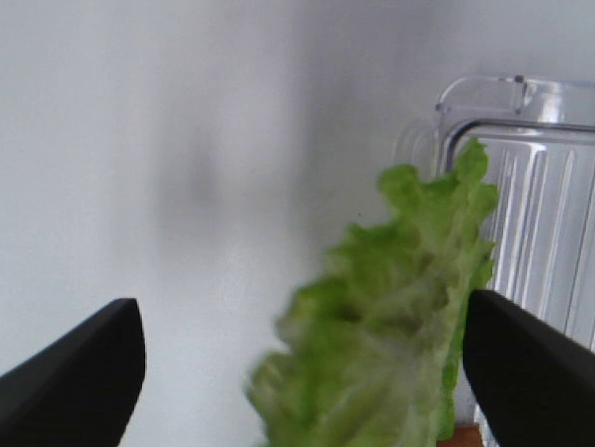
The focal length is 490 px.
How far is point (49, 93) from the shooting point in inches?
6.56

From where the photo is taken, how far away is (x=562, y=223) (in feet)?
0.59

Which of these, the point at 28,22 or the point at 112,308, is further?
the point at 28,22

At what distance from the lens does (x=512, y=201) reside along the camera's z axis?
0.18 meters

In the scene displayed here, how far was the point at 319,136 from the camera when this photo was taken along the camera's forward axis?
0.17 meters

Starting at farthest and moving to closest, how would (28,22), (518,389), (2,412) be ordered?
(28,22) → (518,389) → (2,412)

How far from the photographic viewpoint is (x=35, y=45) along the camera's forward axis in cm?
16.3

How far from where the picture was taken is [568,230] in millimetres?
181

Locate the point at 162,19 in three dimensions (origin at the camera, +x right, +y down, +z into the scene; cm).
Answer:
(-4.5, -6.8, 16.2)

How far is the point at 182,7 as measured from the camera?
6.33 inches

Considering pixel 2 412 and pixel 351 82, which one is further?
pixel 351 82

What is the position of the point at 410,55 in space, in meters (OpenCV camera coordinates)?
(0.039, -0.058, 0.165)

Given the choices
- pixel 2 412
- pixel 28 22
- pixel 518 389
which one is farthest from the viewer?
pixel 28 22

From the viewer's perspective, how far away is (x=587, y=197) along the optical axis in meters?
0.18

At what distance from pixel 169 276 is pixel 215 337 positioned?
30 mm

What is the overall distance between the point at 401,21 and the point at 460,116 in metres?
0.04

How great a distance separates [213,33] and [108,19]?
0.115ft

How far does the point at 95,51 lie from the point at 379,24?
0.317ft

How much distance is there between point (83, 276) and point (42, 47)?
0.08 m

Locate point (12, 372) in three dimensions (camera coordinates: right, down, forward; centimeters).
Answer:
(-4.9, 2.5, 8.6)

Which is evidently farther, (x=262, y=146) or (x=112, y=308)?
(x=262, y=146)

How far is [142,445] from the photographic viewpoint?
198 millimetres

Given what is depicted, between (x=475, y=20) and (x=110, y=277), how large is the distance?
0.519 ft
